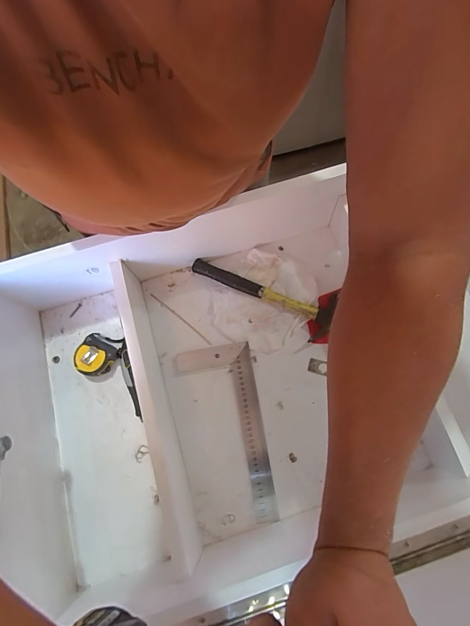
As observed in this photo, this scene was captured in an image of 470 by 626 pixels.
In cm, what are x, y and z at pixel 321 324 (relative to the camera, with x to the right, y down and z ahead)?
(16.5, 2.1, 61.1)

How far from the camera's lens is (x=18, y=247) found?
146.7cm

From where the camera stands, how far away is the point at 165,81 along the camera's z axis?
216 millimetres

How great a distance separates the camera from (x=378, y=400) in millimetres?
225

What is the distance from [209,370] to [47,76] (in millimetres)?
508

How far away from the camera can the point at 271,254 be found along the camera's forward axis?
2.205 feet

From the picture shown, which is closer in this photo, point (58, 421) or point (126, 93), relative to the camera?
point (126, 93)

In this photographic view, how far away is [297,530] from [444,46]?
0.661m

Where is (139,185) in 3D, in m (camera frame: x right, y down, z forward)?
(-0.078, -0.106, 0.281)

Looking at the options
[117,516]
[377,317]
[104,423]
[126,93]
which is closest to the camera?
[126,93]

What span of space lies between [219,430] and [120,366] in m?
0.218

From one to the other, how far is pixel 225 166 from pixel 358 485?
280mm

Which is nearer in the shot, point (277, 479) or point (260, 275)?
point (277, 479)

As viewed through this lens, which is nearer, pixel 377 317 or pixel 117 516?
pixel 377 317

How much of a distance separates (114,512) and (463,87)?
675 mm

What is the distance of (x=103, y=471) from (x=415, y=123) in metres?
0.653

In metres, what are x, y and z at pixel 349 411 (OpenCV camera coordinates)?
(0.085, 0.072, 0.238)

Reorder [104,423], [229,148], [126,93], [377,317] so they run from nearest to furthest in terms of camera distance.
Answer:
[126,93] → [377,317] → [229,148] → [104,423]

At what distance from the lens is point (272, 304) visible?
63.4 cm

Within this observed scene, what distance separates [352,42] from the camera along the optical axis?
0.575ft

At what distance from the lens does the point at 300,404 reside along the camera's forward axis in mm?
601

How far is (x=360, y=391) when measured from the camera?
0.234 m

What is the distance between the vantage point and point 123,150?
0.243 meters
